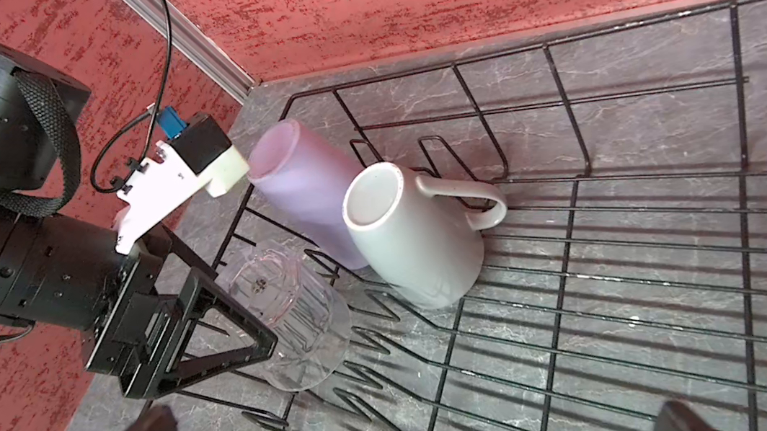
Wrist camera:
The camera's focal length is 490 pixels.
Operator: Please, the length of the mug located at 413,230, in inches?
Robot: 4.7
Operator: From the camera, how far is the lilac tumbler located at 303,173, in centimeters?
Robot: 39.2
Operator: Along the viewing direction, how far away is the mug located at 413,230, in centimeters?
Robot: 33.5
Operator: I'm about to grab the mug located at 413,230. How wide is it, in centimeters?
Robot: 8.2
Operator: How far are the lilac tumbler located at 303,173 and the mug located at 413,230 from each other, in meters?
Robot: 0.110
